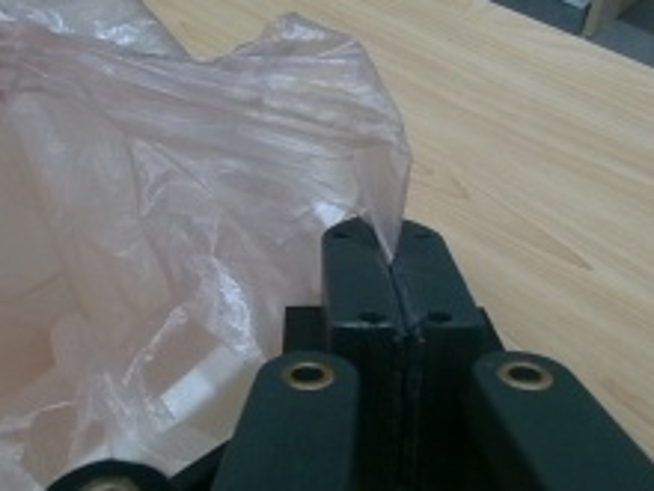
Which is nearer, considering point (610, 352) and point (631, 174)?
point (610, 352)

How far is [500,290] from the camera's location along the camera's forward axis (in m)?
0.308

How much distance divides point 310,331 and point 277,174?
0.217 feet

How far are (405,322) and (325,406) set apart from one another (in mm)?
22

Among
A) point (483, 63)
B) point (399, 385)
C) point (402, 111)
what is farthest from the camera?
point (483, 63)

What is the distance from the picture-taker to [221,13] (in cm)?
47.5

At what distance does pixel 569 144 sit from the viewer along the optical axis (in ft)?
1.247

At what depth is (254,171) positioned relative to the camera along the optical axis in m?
0.153

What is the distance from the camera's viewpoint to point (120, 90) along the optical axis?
0.168m

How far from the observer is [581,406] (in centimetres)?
6.6

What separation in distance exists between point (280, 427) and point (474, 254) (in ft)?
0.890

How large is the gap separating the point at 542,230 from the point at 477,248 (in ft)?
0.125

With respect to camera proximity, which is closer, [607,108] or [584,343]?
[584,343]

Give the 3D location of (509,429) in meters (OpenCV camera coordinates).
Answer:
(0.018, 0.018, 0.062)

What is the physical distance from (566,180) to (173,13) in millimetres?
306

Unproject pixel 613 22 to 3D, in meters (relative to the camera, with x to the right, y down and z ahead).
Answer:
(0.739, -0.575, 1.652)

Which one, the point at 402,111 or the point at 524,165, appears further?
the point at 402,111

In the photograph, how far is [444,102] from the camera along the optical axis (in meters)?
0.405

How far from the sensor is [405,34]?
18.05 inches

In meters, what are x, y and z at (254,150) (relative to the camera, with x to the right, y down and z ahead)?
(-0.018, -0.023, 0.156)

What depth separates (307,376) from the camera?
0.074 metres

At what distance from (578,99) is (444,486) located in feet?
1.235

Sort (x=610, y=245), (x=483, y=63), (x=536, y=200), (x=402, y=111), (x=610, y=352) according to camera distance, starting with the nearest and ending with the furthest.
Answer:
(x=610, y=352), (x=610, y=245), (x=536, y=200), (x=402, y=111), (x=483, y=63)
